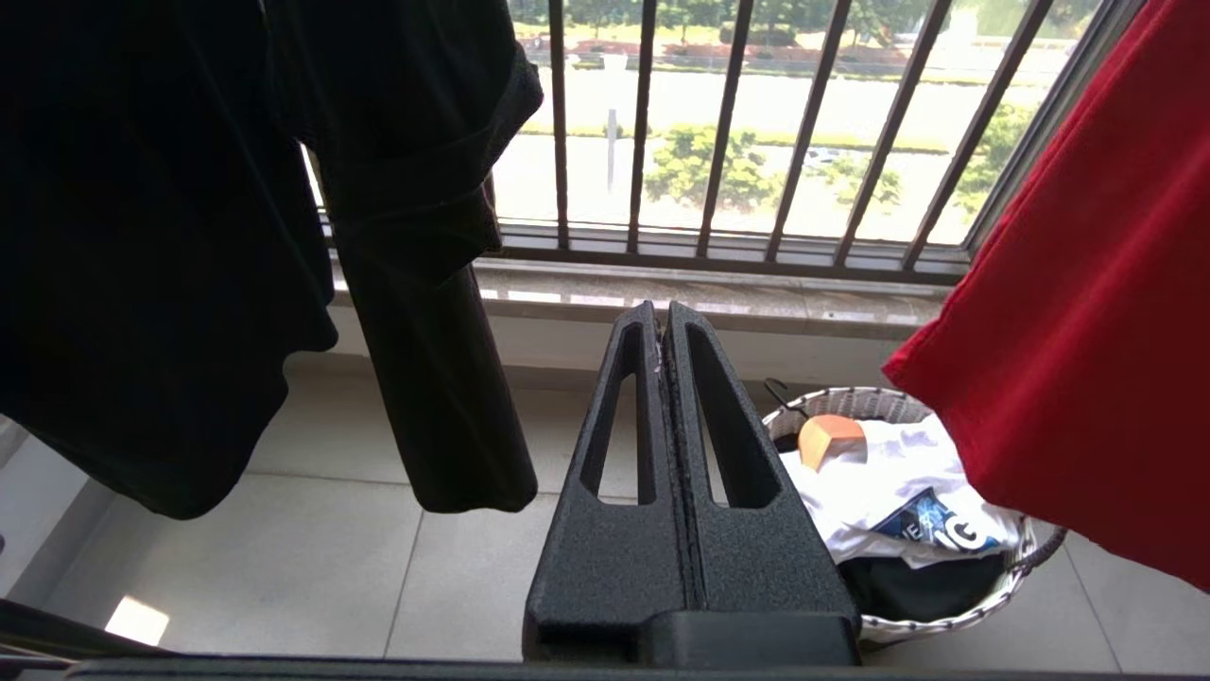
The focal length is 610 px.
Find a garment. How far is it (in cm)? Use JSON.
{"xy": [892, 502], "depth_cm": 79.2}
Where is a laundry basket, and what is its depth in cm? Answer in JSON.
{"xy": [858, 403], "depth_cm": 95.4}
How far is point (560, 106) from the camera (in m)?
1.065
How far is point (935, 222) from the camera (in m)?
1.197
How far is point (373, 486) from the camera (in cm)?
113.1
